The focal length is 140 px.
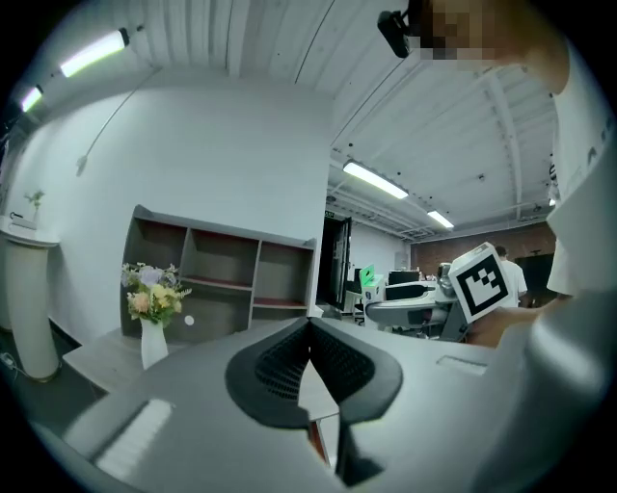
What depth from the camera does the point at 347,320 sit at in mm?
3372

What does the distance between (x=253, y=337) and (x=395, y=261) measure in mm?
5075

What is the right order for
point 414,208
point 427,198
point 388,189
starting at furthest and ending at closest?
point 414,208 → point 427,198 → point 388,189

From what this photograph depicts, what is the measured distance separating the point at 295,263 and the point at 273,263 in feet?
0.380

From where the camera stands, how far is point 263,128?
2.585ft

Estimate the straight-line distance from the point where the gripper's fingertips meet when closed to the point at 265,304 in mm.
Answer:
539

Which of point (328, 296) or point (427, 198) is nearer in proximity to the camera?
point (427, 198)

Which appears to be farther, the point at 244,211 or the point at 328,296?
the point at 328,296

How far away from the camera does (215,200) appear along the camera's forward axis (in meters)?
0.653

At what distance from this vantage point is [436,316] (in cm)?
13.2

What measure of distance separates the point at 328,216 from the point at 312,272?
268.1 cm

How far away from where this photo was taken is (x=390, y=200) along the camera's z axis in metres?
2.896

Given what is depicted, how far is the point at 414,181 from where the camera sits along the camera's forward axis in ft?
7.175

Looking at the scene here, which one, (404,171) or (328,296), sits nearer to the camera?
(404,171)

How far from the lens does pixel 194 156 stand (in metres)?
0.623

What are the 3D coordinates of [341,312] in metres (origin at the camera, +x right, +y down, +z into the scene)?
(0.890, 1.737, 3.575)

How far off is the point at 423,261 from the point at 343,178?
394.1cm

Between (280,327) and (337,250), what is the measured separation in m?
3.709

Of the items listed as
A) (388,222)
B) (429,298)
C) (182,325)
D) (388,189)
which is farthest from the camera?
(388,222)

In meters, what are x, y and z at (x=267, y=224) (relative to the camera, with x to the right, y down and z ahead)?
(-0.209, -0.112, 0.736)

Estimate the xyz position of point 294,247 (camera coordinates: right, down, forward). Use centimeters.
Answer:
(-6.3, 0.7, 68.5)

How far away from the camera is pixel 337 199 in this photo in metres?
3.172

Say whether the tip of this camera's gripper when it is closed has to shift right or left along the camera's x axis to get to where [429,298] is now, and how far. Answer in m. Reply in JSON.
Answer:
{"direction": "right", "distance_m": 0.145}

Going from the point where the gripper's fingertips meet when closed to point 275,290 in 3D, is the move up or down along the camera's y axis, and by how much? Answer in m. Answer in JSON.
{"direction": "down", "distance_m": 0.168}

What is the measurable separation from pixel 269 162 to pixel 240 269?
0.628 m

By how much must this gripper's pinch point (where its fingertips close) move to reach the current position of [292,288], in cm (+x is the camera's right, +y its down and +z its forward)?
(-8.7, 16.6, 62.8)

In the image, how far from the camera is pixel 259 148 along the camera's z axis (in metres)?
0.764
